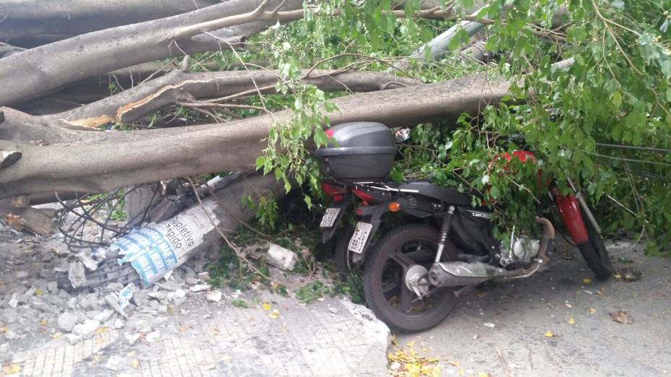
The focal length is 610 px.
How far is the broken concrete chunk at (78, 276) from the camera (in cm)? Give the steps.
Opposite edges: (77, 260), (77, 288)
Actual size ≈ 18.1 cm
Size in pixels = 288 - 260 = 28 px
Distance from the camera = focal length * actual size / size in pixels = 610 * 18.1 / 28 = 394.3 cm
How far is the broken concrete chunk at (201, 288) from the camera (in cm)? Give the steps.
Opposite edges: (189, 289), (211, 285)
Actual size ≈ 15.7 cm
Size in pixels = sqrt((211 - 189)^2 + (289 - 285)^2) = 22 px
Distance from the camera = focal length * actual size / size in pixels = 610 * 15.7 / 22 = 435.3 cm
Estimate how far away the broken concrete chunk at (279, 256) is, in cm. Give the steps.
Opposite edges: (266, 251), (295, 263)
Actual size ≈ 24.1 cm
Size in pixels = sqrt((295 - 266)^2 + (263 - 251)^2) = 31 px
Distance from the camera = focal length * actual size / size in pixels = 610 * 24.1 / 31 = 474.2 cm
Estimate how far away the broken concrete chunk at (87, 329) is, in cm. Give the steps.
Opposite edges: (72, 336), (99, 321)
Actual size ≈ 18.3 cm
Size in pixels = sqrt((99 - 72)^2 + (336 - 321)^2) = 31 px
Distance from the camera = focal length * actual size / size in pixels = 610 * 18.3 / 31 = 360.1 cm
